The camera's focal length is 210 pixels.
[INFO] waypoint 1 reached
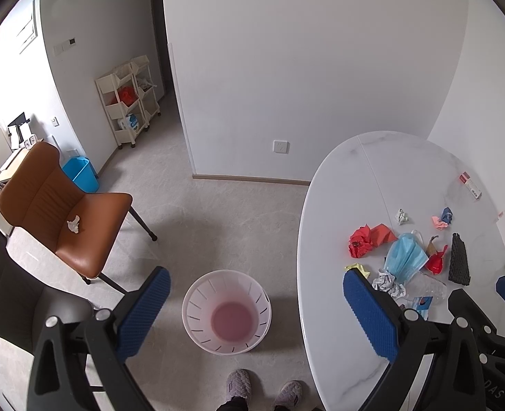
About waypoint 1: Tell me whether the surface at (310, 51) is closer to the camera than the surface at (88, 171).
yes

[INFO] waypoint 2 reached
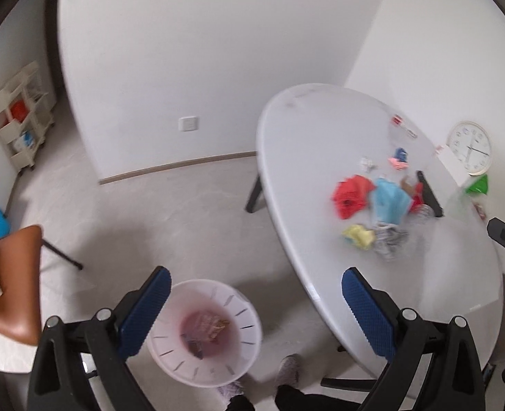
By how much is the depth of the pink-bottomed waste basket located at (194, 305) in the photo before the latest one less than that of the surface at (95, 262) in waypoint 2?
27.4 centimeters

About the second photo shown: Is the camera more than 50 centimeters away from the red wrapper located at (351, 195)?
no

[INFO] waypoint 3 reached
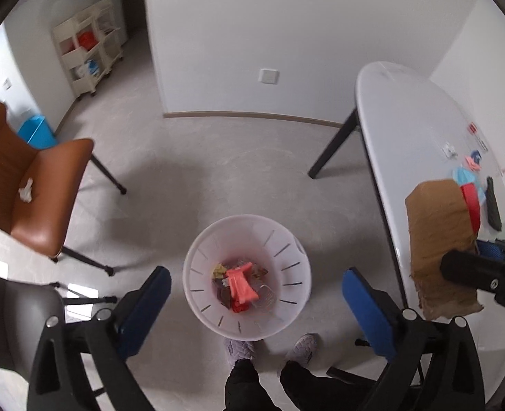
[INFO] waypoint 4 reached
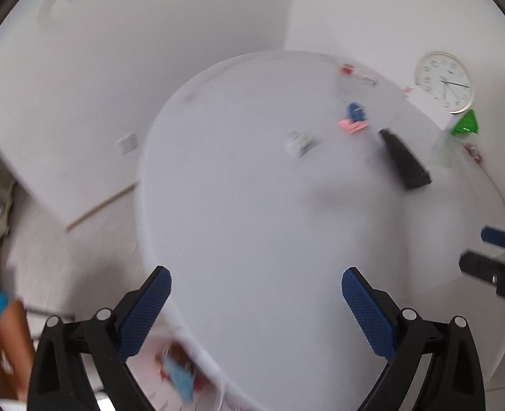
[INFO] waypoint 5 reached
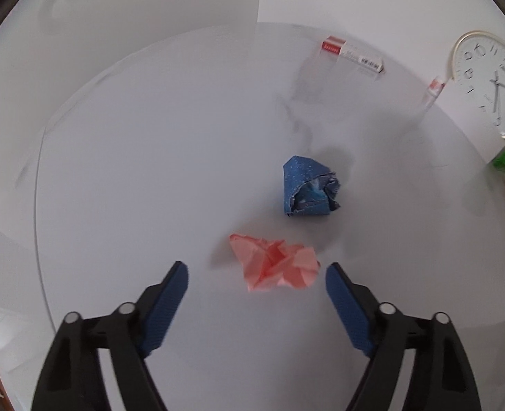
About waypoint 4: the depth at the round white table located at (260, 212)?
26.4 centimeters

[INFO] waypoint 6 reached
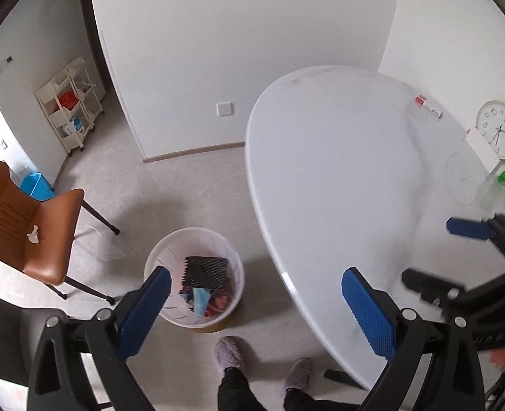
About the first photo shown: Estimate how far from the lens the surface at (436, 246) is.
39.5 centimeters

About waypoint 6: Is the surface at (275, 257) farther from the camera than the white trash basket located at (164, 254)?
no

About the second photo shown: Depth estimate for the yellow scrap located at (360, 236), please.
30.8 centimeters

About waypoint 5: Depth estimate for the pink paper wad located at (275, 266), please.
12.0 centimeters

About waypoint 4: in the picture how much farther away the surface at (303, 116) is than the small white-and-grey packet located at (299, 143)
8.4 centimeters

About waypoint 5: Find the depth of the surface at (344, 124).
20.7 centimeters

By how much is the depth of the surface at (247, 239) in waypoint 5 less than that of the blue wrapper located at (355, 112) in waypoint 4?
25.3 centimeters

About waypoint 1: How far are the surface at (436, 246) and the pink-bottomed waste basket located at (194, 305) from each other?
73.2 centimeters

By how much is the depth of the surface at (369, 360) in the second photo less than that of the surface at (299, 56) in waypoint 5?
8.3 centimeters

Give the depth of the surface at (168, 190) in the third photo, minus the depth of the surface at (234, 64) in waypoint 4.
48.5 centimeters

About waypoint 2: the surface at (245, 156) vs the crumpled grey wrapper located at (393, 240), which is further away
the surface at (245, 156)

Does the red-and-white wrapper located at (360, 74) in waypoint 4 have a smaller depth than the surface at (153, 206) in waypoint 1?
yes

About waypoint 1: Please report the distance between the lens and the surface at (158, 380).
73.2 centimeters

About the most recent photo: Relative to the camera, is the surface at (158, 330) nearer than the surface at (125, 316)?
no

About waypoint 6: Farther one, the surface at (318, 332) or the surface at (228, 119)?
the surface at (228, 119)

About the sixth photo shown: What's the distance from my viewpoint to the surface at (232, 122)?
131.5 centimeters

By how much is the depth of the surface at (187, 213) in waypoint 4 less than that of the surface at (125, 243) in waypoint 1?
98.5 centimeters

